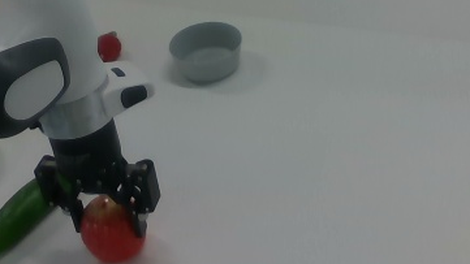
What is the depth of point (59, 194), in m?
0.950
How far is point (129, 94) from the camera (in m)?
0.856
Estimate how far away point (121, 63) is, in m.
0.893
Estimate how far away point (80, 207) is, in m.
0.960
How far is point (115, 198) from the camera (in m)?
0.903
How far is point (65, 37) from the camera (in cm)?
77.6
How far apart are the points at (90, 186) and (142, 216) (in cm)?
7.1
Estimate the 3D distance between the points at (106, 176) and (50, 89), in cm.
18.1
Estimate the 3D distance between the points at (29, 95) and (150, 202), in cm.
23.3
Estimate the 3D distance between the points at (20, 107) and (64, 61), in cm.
7.0
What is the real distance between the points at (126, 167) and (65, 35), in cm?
19.5
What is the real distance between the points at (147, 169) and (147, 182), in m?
0.014
